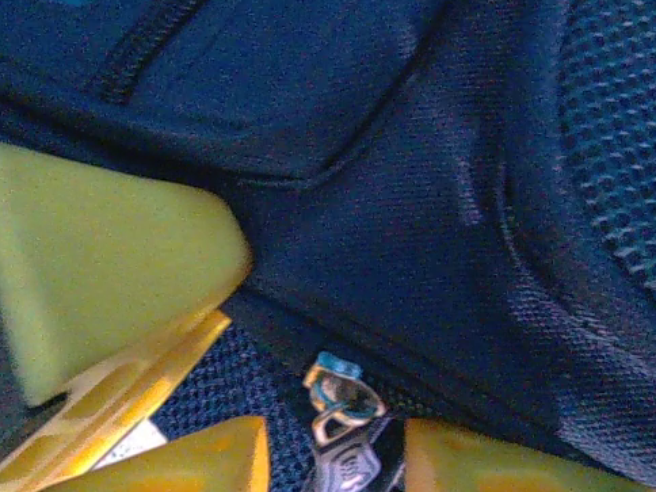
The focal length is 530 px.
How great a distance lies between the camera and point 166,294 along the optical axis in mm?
70

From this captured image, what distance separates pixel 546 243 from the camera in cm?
7.5

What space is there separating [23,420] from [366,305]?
0.05 metres

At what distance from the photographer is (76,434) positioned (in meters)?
0.07

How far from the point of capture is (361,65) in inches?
3.30

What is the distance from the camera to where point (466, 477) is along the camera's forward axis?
6.8 centimetres

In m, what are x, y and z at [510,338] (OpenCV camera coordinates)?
(0.028, 0.014, 0.081)

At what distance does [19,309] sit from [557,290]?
0.07 metres

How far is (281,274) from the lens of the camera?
0.278 feet

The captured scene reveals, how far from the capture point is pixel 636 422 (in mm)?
77

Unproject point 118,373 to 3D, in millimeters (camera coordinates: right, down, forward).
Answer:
(-26, 16, 66)

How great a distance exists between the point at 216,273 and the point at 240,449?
2.6 cm

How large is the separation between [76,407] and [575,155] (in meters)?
0.07

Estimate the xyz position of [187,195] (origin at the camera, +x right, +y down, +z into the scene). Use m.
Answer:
(-0.022, -0.008, 0.082)

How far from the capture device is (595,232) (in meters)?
0.07

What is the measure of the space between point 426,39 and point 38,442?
0.08m

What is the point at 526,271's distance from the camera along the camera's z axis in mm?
80

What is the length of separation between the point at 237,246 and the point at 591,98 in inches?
2.24
